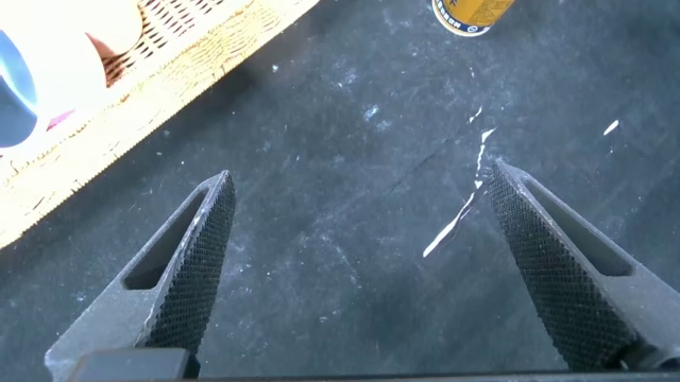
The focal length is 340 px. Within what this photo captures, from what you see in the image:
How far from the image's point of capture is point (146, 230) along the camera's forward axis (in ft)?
0.84

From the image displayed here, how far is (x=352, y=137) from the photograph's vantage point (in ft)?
0.94

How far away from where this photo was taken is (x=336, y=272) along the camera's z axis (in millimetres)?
267

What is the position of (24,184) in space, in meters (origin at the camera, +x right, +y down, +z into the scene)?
(-0.190, -0.003, 0.209)

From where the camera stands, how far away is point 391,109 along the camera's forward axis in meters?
0.29

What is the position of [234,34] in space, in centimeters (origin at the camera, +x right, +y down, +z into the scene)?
(-7.1, -11.2, 24.6)

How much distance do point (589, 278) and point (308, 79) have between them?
0.835 feet

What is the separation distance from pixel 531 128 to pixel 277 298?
0.868ft

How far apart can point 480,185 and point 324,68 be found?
16.6 cm

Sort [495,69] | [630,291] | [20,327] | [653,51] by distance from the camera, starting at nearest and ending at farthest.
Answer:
[630,291] → [20,327] → [495,69] → [653,51]

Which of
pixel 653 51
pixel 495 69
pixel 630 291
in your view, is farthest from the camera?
pixel 653 51

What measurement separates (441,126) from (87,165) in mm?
275

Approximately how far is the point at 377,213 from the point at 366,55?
0.14m

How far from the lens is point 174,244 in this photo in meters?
0.09

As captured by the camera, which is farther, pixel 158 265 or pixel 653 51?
pixel 653 51

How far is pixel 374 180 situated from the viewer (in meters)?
0.28

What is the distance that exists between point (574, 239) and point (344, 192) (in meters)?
0.20

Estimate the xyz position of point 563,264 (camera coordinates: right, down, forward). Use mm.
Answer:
(55, 18, 81)

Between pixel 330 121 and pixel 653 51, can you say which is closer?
pixel 330 121

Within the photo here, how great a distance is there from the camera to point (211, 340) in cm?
25.0

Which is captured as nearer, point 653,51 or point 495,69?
point 495,69

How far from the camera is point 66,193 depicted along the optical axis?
0.814ft

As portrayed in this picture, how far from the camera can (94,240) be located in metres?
0.25
